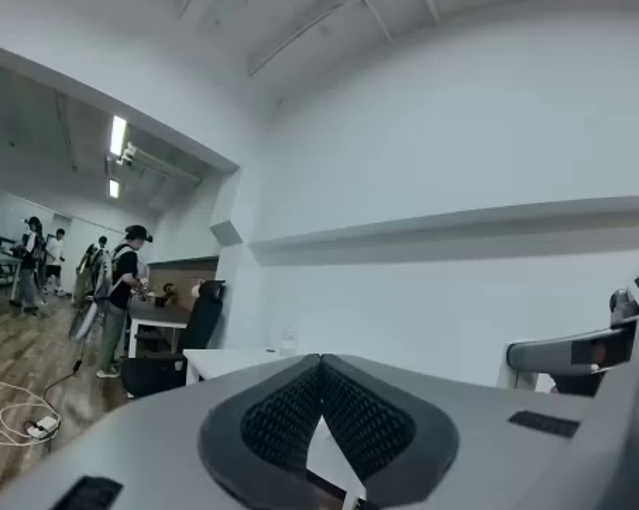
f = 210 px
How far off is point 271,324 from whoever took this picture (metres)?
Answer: That's 1.38 meters.
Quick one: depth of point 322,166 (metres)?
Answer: Close to 1.21 meters.
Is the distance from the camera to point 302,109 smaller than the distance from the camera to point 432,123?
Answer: No.
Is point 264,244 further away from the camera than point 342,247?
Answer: Yes.
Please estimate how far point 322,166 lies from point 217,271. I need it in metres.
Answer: 1.21 meters
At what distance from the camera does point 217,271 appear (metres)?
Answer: The camera is 1.70 meters from point 217,271.
